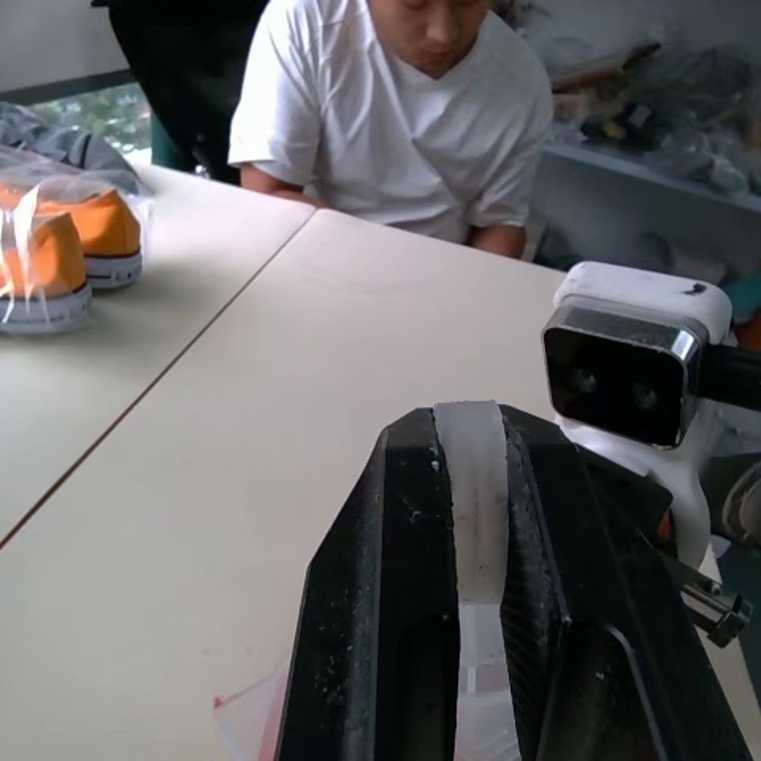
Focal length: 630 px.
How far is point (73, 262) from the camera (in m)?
0.433
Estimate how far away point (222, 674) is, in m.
0.272
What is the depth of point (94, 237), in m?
0.471
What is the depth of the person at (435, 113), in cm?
94.2
